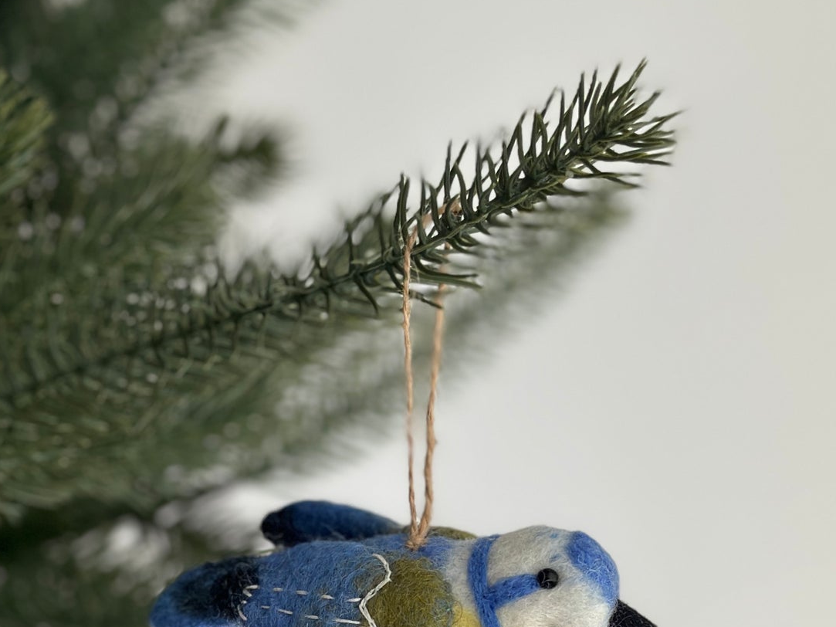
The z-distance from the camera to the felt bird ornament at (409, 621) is 330 mm.
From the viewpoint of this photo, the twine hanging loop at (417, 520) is 354 mm away.
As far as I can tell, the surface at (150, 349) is 355 mm from the camera.
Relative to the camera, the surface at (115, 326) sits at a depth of 364 mm.
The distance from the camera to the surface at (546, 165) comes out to 291 mm.
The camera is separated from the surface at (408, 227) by 308 mm.
